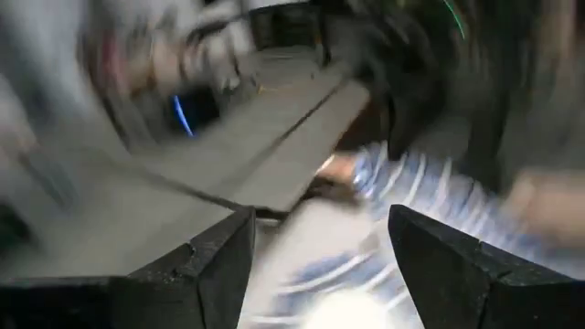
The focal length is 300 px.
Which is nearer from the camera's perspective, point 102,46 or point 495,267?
point 495,267

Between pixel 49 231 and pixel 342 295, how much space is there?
8.579 feet

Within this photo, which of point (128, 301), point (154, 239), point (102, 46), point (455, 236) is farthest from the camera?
point (102, 46)

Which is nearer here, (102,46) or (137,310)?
(137,310)

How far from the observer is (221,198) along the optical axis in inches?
84.53

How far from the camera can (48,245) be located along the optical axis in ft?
6.756

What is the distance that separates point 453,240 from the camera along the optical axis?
0.075m

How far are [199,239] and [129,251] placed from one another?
215.4 centimetres

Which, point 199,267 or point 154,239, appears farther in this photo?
point 154,239

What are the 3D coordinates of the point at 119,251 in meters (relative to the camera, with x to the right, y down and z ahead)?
(-1.141, 0.546, 1.904)

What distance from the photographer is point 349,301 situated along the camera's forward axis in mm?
339

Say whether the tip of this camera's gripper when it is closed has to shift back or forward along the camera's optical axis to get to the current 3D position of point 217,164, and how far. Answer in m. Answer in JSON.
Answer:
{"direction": "forward", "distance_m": 2.459}

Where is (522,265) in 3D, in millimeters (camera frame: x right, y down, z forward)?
(49, 21, 63)

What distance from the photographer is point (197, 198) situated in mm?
2205

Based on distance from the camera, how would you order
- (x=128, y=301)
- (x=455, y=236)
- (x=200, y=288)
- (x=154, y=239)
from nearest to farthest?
(x=128, y=301)
(x=200, y=288)
(x=455, y=236)
(x=154, y=239)

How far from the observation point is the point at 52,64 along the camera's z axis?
7.752 feet

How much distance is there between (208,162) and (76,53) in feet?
4.667

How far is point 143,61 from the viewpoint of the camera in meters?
2.674

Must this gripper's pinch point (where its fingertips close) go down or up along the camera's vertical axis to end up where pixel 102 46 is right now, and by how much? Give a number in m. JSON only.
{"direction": "up", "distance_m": 1.072}

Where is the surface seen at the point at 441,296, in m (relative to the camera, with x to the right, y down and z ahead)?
(0.037, 0.033, 0.075)

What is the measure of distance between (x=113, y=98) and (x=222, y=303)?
10.336ft

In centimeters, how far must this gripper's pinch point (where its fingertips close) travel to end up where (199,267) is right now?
5.6

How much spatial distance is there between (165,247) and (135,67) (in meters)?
1.741

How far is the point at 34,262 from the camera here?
1894 mm

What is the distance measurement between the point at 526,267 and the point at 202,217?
2113 millimetres

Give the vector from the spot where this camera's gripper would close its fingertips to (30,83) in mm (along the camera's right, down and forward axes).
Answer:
(-2083, -679, 2186)

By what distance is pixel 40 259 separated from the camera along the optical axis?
194.4 centimetres
